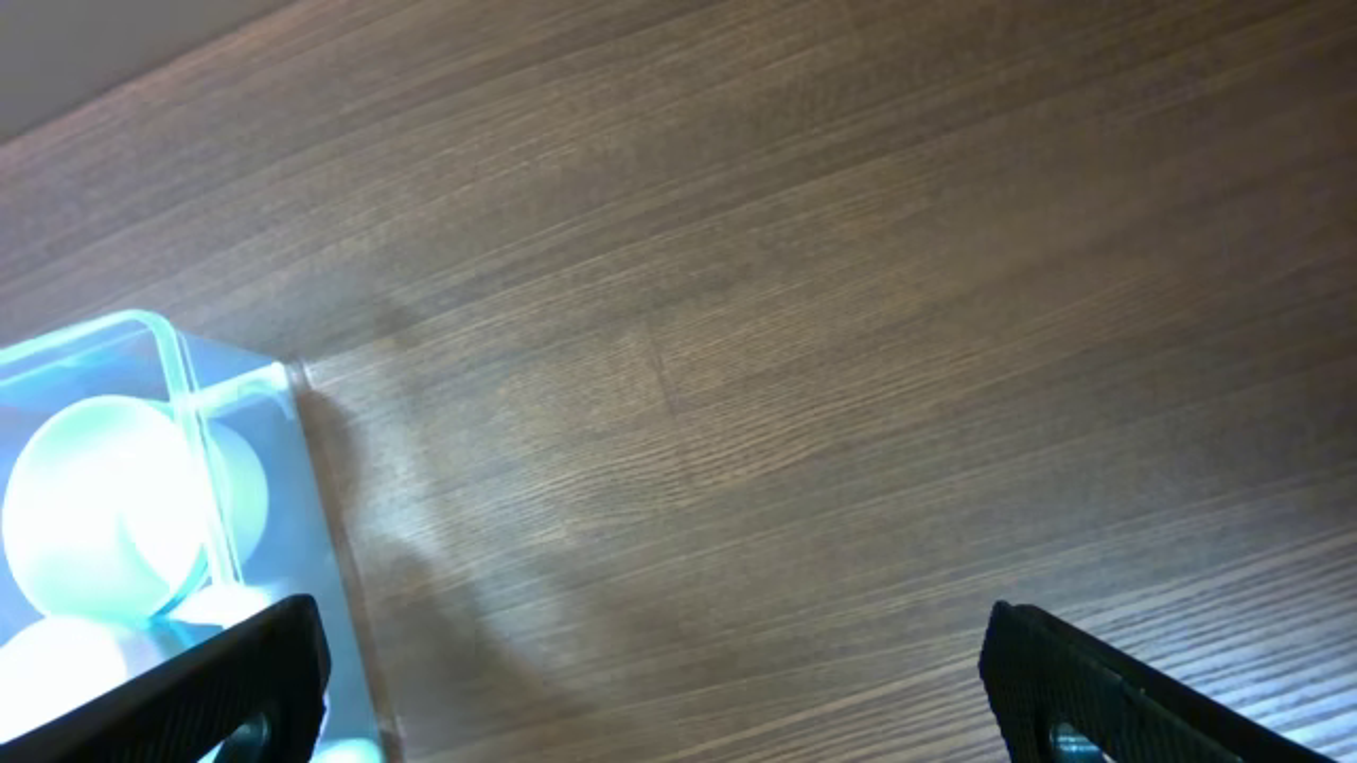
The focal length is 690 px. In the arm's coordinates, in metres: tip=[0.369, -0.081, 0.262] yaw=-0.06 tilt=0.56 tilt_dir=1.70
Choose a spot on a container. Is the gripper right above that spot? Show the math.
Container: pixel (166, 533)
Where the gripper would land: (735, 504)
Error right in the image ≈ -0.325 m
Error up in the image ≈ -0.022 m
Image right, in the arm's axes = (cos(yaw), sin(yaw)) = (cos(-0.06), sin(-0.06)) = (0.998, -0.060)
Image up, in the arm's axes = (-sin(yaw), cos(yaw)) = (0.060, 0.998)
Move = error right × image right + error up × image up = -0.325 × (0.998, -0.060) + (-0.022) × (0.060, 0.998) = (-0.326, -0.002) m
New position = tip + move = (0.369, -0.081) + (-0.326, -0.002) = (0.043, -0.083) m
Length of the move = √((-0.326)² + (-0.002)²) = 0.326 m
Lined up (within 0.02 m)? 0.326 ≥ 0.02, so no
